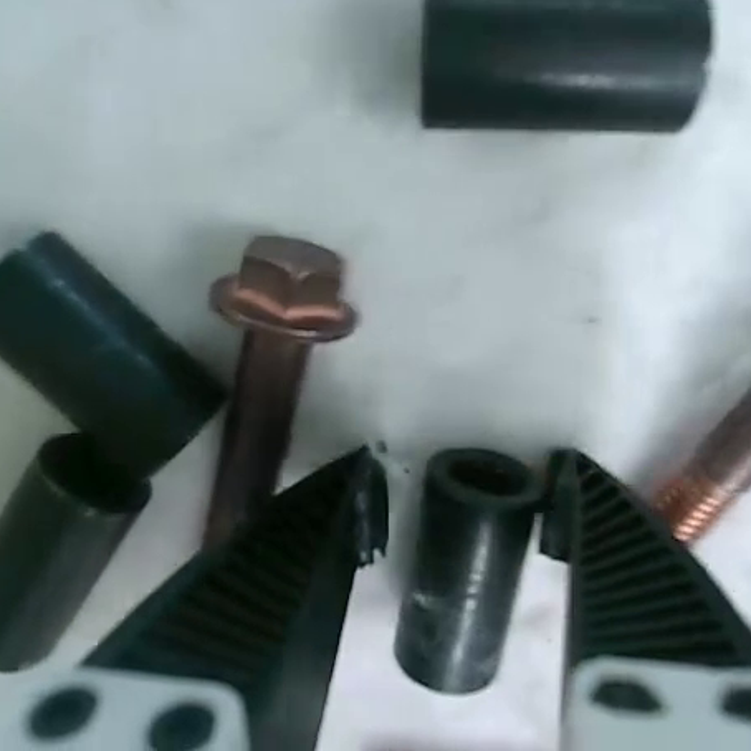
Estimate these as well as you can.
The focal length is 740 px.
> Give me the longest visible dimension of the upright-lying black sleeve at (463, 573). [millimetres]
42 millimetres.
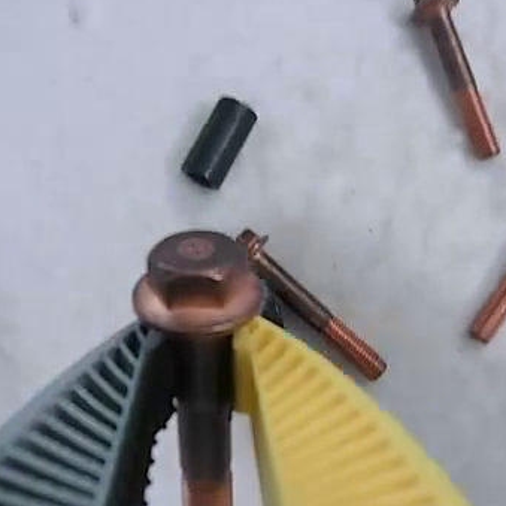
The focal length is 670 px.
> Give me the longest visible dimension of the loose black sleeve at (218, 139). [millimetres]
38 millimetres.
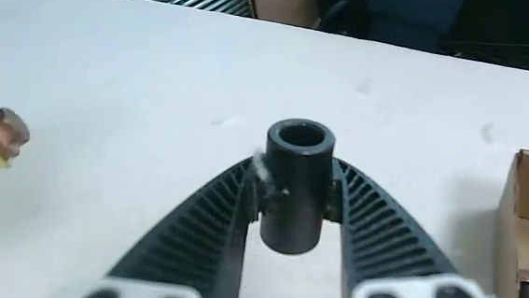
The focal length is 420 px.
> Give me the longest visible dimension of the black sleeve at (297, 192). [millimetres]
41 millimetres.
